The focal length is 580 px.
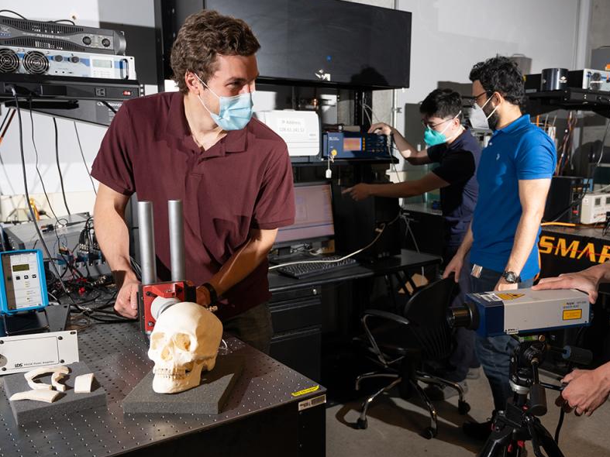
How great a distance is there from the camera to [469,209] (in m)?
3.06

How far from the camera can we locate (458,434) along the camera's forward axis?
2597 mm

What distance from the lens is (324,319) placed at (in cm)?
361

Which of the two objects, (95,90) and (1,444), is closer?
(1,444)

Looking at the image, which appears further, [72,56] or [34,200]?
[34,200]

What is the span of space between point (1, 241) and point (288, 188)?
1093 mm

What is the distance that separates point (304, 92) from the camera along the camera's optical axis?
335cm

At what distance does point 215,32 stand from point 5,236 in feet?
3.83

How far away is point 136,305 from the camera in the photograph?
1.38 meters

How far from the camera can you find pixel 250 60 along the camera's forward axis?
165 cm

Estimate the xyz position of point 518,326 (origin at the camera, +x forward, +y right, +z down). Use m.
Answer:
(1.20, 0.46, 0.21)

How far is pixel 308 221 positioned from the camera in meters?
3.05

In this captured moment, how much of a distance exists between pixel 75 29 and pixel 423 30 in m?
2.53

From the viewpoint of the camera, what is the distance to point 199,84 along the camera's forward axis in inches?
64.5

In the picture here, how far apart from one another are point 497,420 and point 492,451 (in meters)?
0.09

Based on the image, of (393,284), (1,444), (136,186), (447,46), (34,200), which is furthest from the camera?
(447,46)

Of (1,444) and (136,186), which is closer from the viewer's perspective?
(1,444)

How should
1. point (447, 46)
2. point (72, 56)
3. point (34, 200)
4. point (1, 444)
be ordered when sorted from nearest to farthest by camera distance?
point (1, 444) → point (72, 56) → point (34, 200) → point (447, 46)

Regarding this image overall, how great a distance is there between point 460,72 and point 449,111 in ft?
4.33

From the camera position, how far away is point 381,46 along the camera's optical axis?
3045 mm

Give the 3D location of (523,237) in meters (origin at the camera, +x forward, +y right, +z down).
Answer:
(2.09, 0.81, 0.03)

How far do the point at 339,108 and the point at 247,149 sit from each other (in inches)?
72.8

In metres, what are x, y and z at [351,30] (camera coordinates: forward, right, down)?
(2.92, 0.24, -0.98)
